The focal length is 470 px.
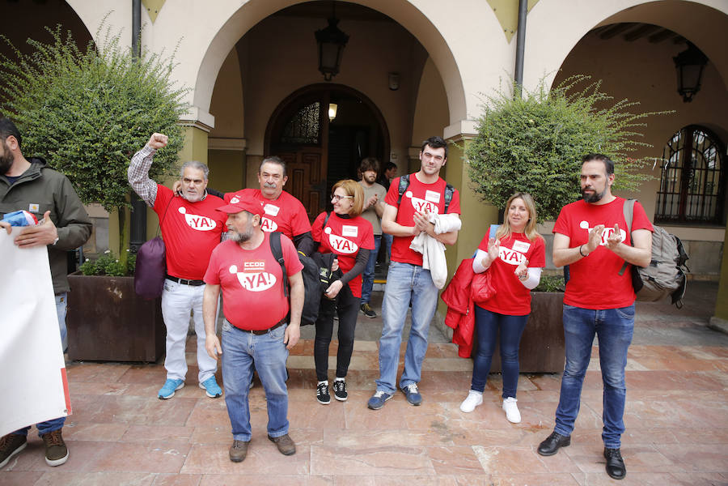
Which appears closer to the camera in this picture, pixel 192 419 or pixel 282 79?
pixel 192 419

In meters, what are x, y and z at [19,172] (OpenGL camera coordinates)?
(-2.10, 0.43, -2.87)

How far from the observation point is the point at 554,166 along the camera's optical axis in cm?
378

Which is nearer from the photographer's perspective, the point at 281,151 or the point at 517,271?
the point at 517,271

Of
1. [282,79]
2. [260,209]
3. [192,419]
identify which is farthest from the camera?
[282,79]

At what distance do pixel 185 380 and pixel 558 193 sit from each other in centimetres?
347

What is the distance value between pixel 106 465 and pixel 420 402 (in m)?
2.16

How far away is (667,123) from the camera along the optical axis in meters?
8.67

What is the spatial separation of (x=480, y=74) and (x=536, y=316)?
262cm

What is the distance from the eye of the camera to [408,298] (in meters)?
3.68

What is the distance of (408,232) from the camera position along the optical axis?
351 cm

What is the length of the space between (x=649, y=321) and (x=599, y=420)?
3.44 meters

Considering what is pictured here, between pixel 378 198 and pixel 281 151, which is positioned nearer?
pixel 378 198

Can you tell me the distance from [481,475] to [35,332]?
8.76 feet

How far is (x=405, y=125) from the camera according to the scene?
884 cm

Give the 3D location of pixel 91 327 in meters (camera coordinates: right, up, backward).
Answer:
(-2.36, -0.73, -4.06)

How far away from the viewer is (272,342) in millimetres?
2770

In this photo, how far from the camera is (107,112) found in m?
3.60

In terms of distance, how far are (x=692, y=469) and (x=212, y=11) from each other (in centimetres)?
546

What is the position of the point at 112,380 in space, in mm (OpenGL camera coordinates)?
(-2057, -1119, -3840)

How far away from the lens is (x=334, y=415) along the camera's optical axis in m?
3.46

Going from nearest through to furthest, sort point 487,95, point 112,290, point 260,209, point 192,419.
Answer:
point 260,209
point 192,419
point 112,290
point 487,95

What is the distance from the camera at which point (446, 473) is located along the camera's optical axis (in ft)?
9.21
